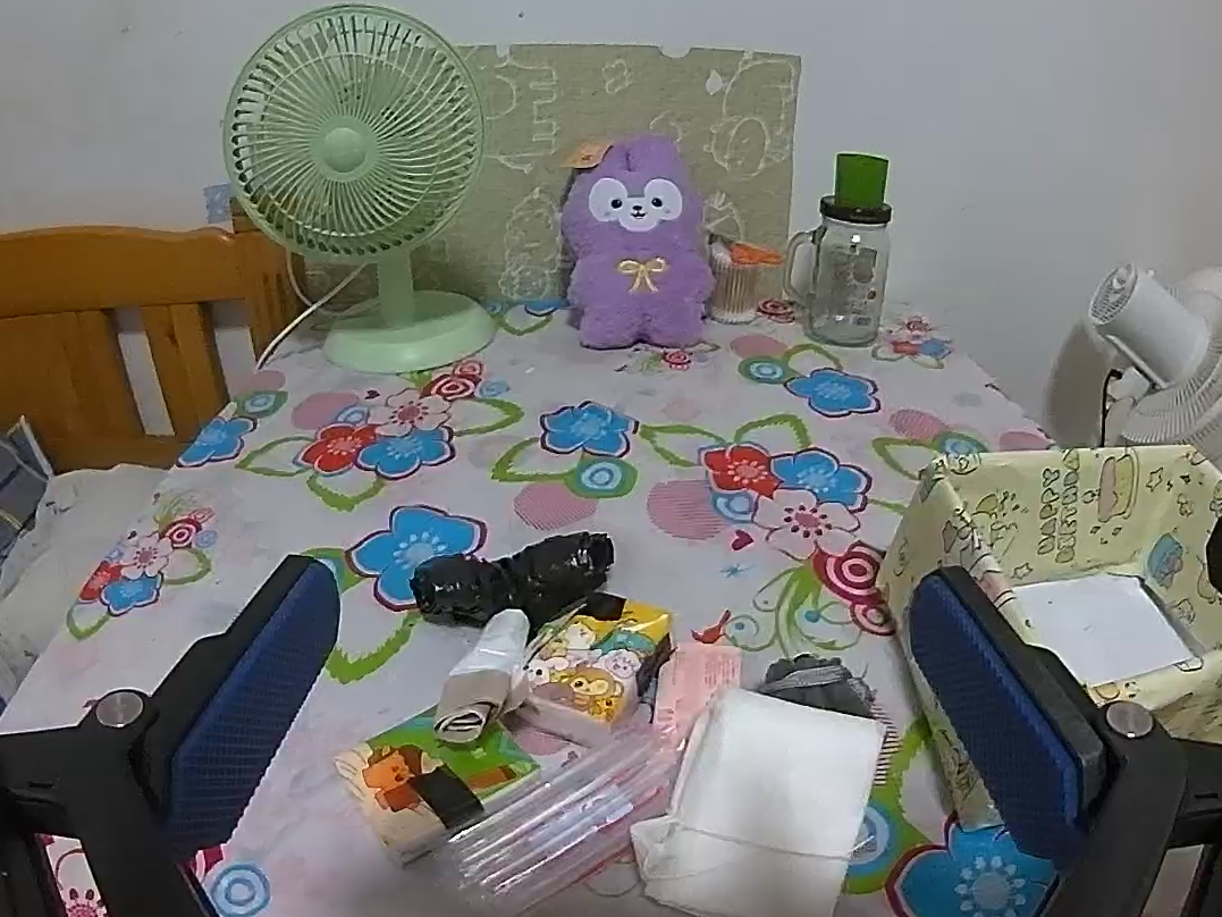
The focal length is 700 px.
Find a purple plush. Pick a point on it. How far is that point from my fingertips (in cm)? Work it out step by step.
Where the fingertips would meet: at (621, 544), depth ≈ 13.1 cm
Purple plush: at (643, 279), depth ≈ 64.5 cm
Ahead = object depth - fingertip depth = 64.5 - 13.1 = 51.4 cm
Right of the fingertips ≈ 2.0 cm
Down from the fingertips ≈ -11.2 cm
Total distance = √(ahead² + right² + down²) = √(51.4² + 2.0² + (-11.2)²) = 52.6 cm
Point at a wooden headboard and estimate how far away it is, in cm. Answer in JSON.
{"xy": [25, 304], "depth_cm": 69.3}
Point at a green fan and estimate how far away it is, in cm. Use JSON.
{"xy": [353, 120], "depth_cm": 47.5}
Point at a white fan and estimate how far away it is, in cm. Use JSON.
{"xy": [1204, 341], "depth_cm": 64.3}
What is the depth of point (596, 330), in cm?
65.9
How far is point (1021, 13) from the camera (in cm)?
67.1
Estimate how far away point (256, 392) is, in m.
0.57
